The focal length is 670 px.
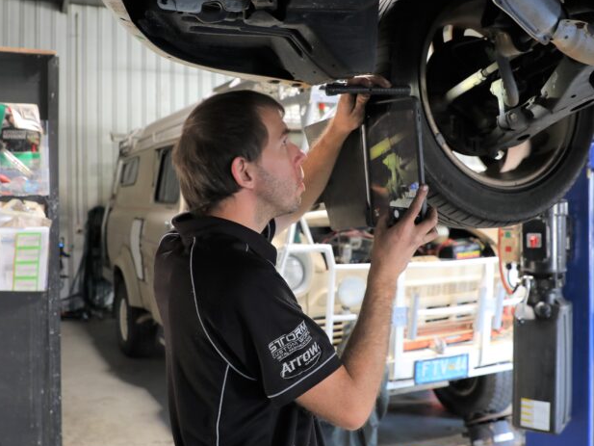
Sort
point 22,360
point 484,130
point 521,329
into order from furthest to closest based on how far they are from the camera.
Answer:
point 22,360, point 521,329, point 484,130

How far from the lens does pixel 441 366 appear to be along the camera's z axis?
356 centimetres

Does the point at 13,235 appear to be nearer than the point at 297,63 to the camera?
No

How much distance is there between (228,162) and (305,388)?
1.70 feet

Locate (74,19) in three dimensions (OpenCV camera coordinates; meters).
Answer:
(-2.99, -2.73, 8.99)

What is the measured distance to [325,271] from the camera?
3.52 m

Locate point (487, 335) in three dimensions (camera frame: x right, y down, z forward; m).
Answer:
(1.06, 0.63, 3.76)

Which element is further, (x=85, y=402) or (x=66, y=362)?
(x=66, y=362)

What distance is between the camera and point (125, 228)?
595cm

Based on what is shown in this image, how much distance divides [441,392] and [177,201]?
2247mm

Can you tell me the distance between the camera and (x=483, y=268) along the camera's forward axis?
12.6ft

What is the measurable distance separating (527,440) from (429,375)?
3.25 ft

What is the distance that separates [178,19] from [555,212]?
1441mm

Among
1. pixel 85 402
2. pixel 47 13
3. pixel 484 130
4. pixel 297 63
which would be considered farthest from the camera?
pixel 47 13

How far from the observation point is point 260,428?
138 centimetres

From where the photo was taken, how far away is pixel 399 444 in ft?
13.4

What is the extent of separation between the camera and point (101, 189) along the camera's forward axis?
902cm

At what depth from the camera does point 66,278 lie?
872cm

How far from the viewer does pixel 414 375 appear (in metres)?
3.52

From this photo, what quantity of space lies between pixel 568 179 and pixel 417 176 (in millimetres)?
722

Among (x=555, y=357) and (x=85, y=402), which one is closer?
(x=555, y=357)

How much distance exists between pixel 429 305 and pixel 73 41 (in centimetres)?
704

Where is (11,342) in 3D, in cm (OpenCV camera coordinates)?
(-118, 49, 280)
